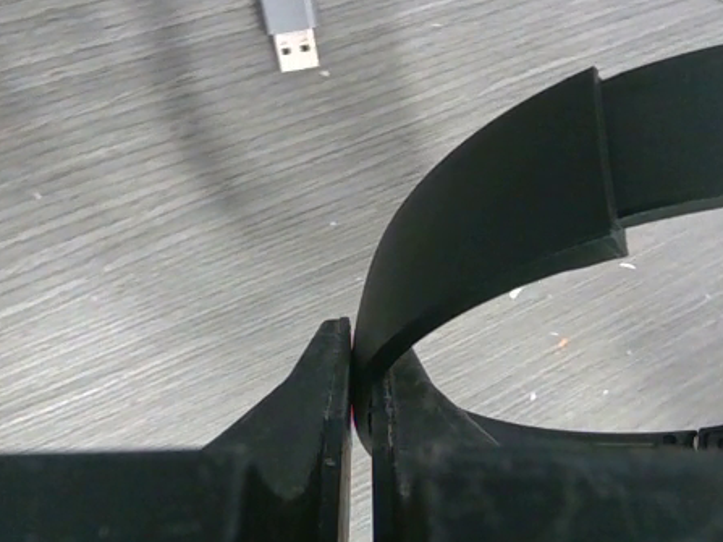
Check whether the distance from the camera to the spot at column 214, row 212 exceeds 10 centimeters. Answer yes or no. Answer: Yes
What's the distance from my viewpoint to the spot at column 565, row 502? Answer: Its depth is about 3.3 centimeters.
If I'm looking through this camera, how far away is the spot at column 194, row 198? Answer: I'd estimate 22.5 centimeters.
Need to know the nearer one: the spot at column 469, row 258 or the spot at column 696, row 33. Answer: The closer one is the spot at column 469, row 258.
